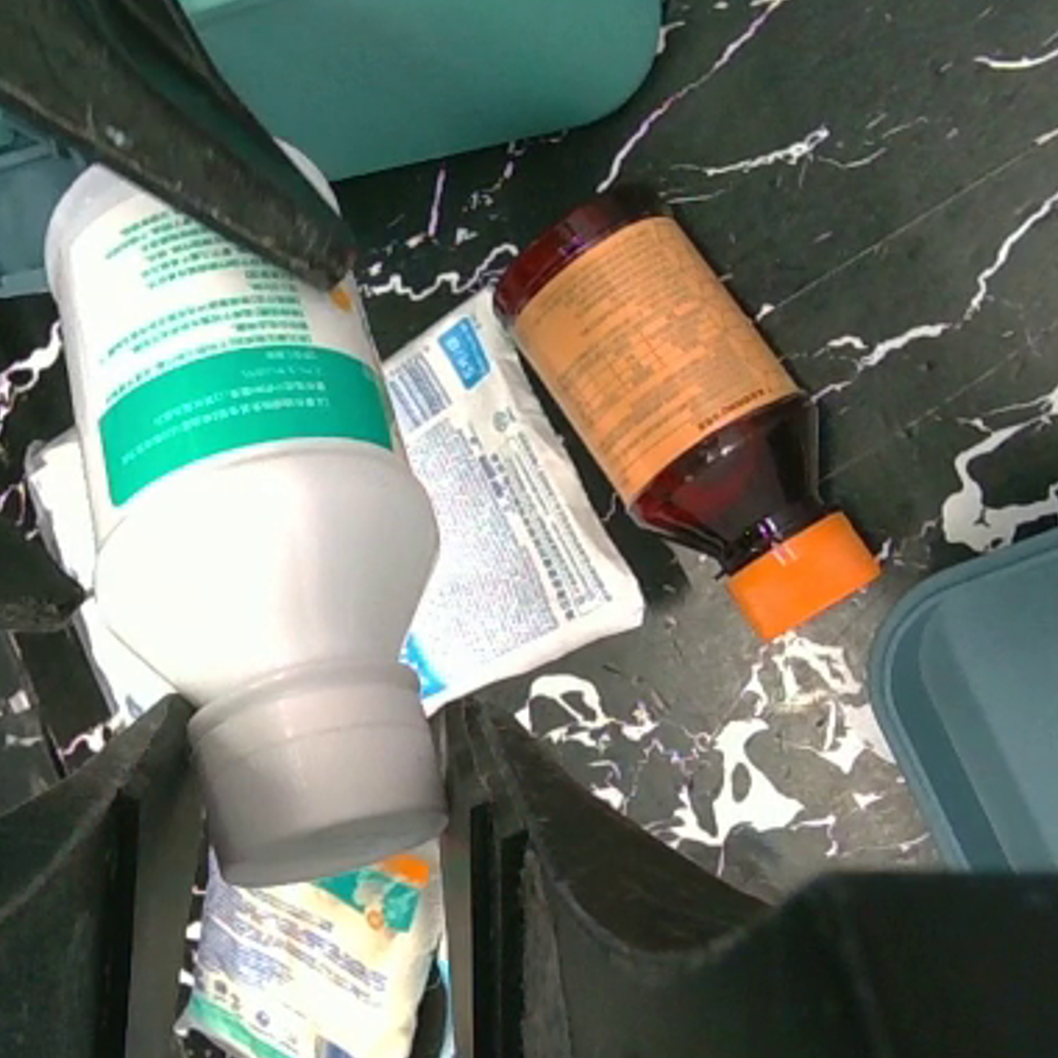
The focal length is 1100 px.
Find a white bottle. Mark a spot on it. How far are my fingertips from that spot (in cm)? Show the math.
Where the fingertips would meet: pixel (326, 715), depth: about 14.9 cm
White bottle: pixel (263, 519), depth: about 12.8 cm
Forward = object depth - fingertip depth = 12.8 - 14.9 = -2.1 cm
Right of the fingertips: about -0.6 cm
Down from the fingertips: about -2.5 cm
Distance = sqrt(forward^2 + right^2 + down^2) = sqrt((-2.1)^2 + (-0.6)^2 + (-2.5)^2) = 3.3 cm
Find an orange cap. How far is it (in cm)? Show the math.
Position in the image: (819, 566)
Edges: (741, 611), (862, 542)
Span in the image = sqrt((862 - 741)^2 + (611 - 542)^2) = 139 px
Real span: about 2.7 cm
Distance from the camera = focal length * real span / span in the image = 1100 * 2.7 / 139 = 21.4 cm
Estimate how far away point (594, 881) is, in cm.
8.1
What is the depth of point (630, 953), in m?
0.05
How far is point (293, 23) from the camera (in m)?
0.18
